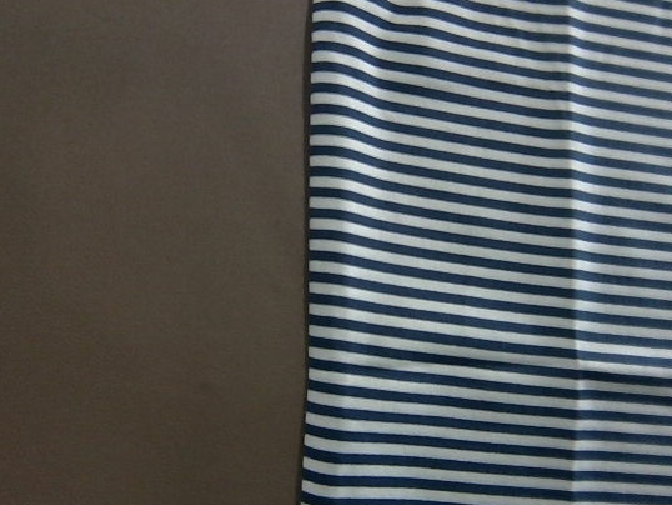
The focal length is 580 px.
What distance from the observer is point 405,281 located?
6.99 inches

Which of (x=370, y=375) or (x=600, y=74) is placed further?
(x=600, y=74)

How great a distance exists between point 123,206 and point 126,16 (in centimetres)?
5.7

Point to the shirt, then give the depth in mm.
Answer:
(508, 268), 183 mm

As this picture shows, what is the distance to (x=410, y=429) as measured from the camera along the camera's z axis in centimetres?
17.3

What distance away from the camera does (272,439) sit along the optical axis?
169 mm

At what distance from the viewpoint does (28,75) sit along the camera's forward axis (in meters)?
0.166

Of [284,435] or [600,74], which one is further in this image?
[600,74]

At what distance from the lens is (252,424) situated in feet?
0.553

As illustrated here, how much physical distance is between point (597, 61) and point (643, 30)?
0.069 feet

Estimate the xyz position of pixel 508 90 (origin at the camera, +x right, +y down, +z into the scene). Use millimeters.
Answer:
(55, -52, 188)

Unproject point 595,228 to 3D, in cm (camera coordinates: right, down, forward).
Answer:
(8.3, -0.8, 18.8)

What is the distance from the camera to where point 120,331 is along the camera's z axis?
0.541 feet

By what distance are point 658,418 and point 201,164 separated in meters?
0.163

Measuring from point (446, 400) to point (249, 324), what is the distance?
6.4 cm

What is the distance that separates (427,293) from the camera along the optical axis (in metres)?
0.178

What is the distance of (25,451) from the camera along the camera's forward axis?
15.9cm
